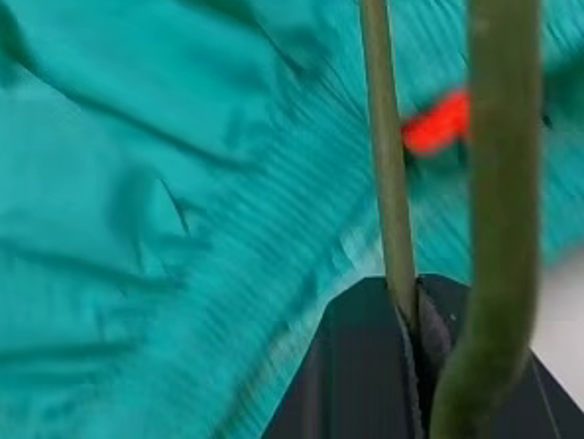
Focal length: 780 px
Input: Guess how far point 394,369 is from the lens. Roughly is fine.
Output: roughly 3 in
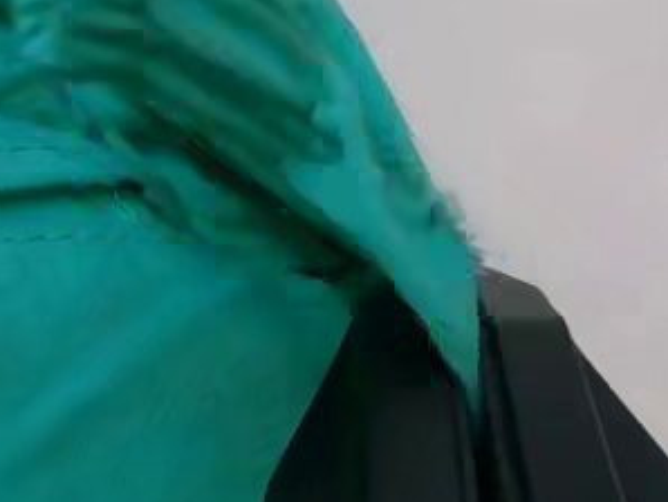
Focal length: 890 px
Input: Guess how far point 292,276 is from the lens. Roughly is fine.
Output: roughly 4 in
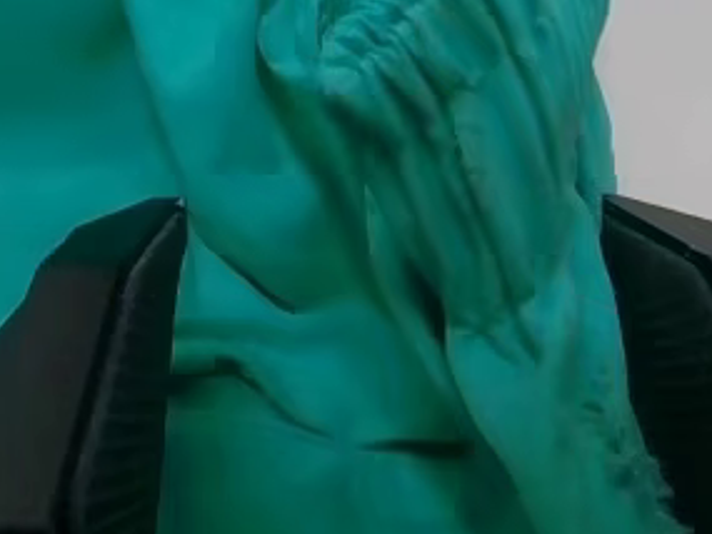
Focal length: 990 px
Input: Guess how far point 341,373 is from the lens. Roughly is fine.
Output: roughly 4 in
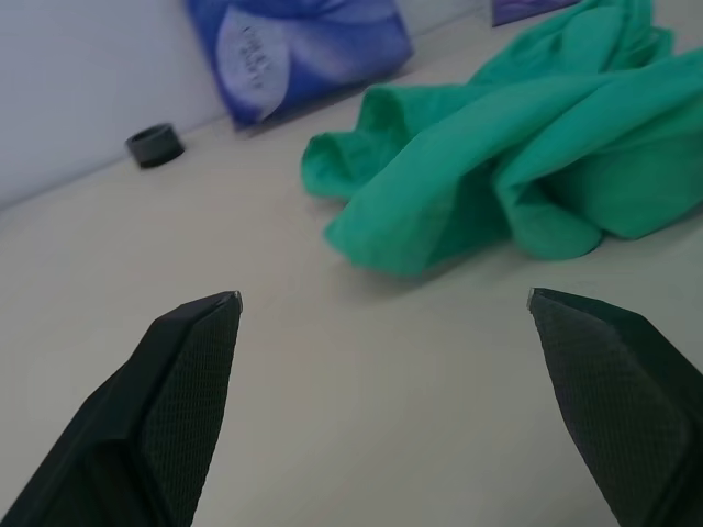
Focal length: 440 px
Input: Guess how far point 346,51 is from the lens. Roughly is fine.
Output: roughly 20 in
